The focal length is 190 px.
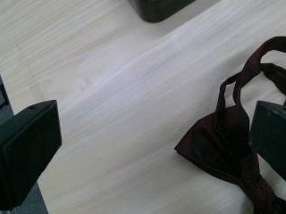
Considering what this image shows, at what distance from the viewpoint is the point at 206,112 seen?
15.9cm

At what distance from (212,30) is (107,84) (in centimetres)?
10.5

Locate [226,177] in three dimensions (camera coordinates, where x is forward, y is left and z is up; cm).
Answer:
(14.1, -6.1, -5.2)

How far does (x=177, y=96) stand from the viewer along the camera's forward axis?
0.17 m

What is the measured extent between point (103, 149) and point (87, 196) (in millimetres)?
42

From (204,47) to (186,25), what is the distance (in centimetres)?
2.7

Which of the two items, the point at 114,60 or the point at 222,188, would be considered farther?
the point at 114,60

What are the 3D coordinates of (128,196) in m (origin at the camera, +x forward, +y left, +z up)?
(0.158, 0.012, -0.073)

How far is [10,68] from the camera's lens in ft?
0.67

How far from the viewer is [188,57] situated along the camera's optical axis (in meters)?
0.17

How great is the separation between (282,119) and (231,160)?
70 millimetres

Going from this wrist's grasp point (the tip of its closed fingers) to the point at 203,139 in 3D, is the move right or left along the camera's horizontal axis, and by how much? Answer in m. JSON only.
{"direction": "right", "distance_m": 0.035}

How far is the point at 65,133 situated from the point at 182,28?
14.4 cm

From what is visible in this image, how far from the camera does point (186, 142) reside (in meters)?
0.15

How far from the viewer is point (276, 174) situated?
142 mm

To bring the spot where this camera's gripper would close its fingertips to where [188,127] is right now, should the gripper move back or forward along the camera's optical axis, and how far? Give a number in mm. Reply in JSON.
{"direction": "forward", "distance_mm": 47}

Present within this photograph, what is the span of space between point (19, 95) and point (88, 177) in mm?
112

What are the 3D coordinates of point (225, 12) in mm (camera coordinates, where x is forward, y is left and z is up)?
(172, -73, 84)

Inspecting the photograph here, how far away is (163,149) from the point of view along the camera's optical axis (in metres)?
0.16

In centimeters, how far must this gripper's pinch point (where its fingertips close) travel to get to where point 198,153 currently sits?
5.4

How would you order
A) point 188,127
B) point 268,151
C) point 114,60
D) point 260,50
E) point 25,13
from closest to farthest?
1. point 268,151
2. point 260,50
3. point 188,127
4. point 114,60
5. point 25,13

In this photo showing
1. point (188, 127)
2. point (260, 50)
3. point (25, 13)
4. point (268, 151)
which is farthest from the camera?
point (25, 13)

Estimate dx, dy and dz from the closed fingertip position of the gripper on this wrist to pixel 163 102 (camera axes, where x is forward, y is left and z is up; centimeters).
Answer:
(5.5, -0.8, 0.6)

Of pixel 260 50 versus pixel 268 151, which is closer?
pixel 268 151

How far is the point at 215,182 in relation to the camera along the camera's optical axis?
148 mm

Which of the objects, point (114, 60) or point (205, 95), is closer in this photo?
point (205, 95)

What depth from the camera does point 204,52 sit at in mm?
168
